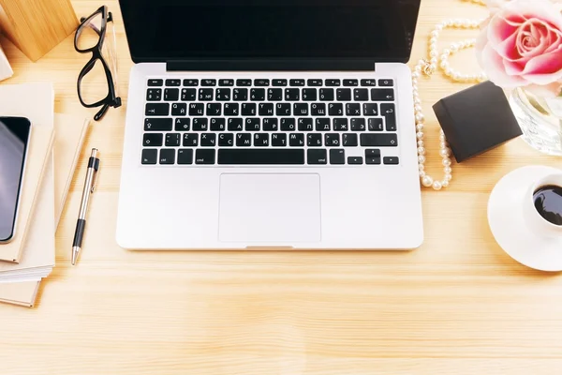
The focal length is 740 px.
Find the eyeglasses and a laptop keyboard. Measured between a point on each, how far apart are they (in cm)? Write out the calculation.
Eyeglasses: at (97, 63), depth ~ 84.9 cm
Laptop keyboard: at (271, 122), depth ~ 79.2 cm
Offset in the image plane ~ 21.3 cm
Depth offset = 84.9 - 79.2 = 5.7 cm
Total distance = sqrt(offset in the image plane**2 + depth offset**2) = sqrt(21.3**2 + 5.7**2) = 22.0 cm
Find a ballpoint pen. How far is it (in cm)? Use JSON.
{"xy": [85, 203], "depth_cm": 77.8}
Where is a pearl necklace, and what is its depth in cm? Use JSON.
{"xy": [455, 77], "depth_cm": 83.7}
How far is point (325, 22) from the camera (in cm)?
79.1
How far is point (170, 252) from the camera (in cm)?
76.5
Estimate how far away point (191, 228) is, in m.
0.758
